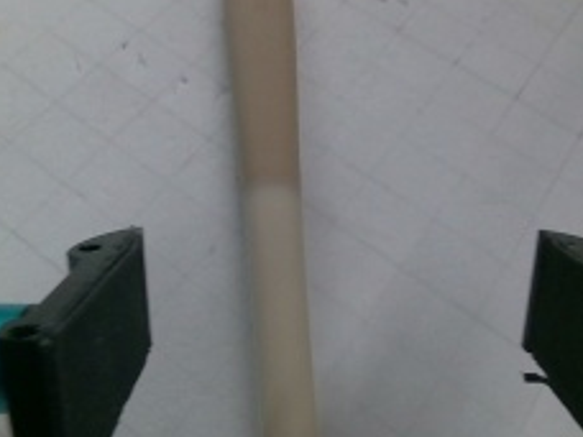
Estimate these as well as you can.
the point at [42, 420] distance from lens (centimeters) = 6.5
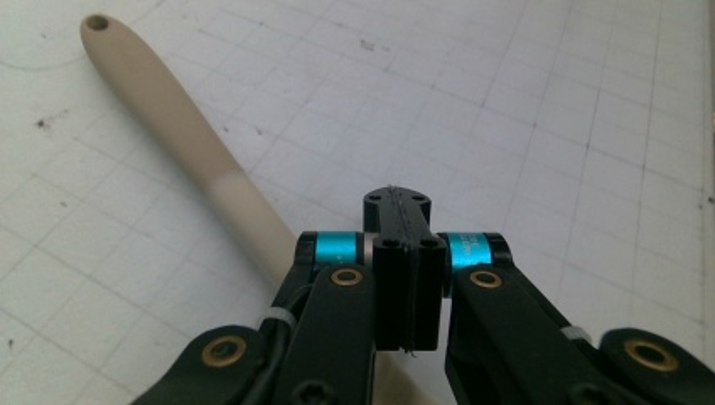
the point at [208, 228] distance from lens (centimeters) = 13.1
